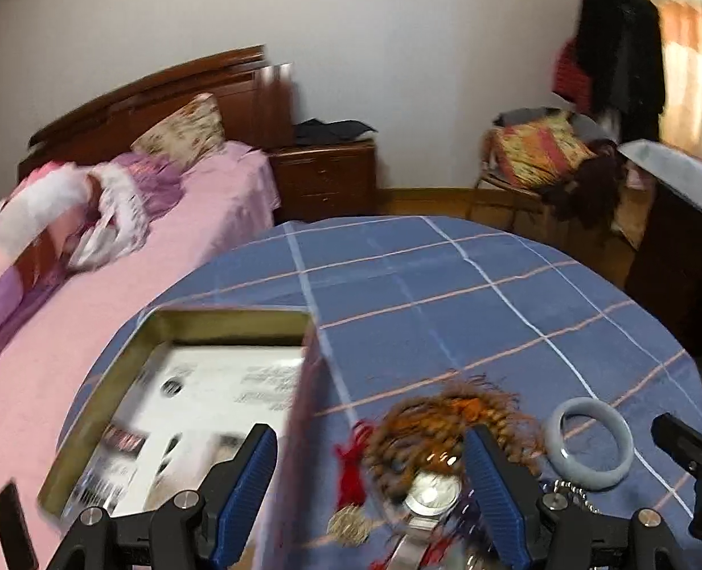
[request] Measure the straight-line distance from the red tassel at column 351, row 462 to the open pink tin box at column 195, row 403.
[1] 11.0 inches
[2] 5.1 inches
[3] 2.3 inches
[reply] [2] 5.1 inches
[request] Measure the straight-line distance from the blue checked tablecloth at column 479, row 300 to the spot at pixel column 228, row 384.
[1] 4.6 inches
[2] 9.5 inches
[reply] [2] 9.5 inches
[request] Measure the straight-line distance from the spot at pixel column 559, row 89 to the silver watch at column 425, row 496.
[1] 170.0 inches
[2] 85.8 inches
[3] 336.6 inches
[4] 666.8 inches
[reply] [2] 85.8 inches
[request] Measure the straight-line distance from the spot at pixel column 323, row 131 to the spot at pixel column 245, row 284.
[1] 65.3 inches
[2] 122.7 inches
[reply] [1] 65.3 inches
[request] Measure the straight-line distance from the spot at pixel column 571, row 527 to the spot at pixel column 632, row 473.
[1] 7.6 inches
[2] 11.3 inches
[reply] [1] 7.6 inches
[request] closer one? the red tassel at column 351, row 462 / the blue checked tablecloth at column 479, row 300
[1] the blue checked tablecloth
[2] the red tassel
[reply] [2] the red tassel
